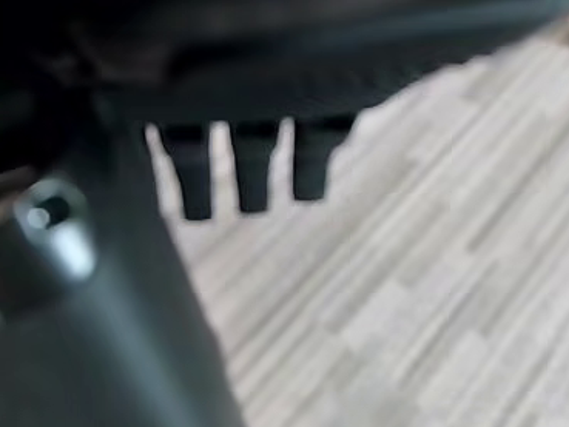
Give me the range from the camera to pixel 332,59.
[a] 12 centimetres [b] 6 centimetres [c] 3 centimetres [d] 25 centimetres
b
Give me the range from the camera to pixel 185,426.
[a] 4 centimetres [b] 2 centimetres [c] 1 centimetre [d] 7 centimetres
d
Give me the range from the camera to pixel 253,295.
[a] 16 centimetres [b] 8 centimetres [c] 31 centimetres [d] 60 centimetres
d
Give me the range from the camera to pixel 190,375.
[a] 4 centimetres [b] 2 centimetres [c] 14 centimetres [d] 7 centimetres
d
Give me the range from the camera to pixel 380,342.
[a] 12 centimetres [b] 56 centimetres [c] 26 centimetres
b
Give me the range from the camera to pixel 145,227.
[a] 4 centimetres [b] 7 centimetres
b
If I'm looking through this camera, how far away is pixel 298,398?
[a] 54 centimetres [b] 30 centimetres
a
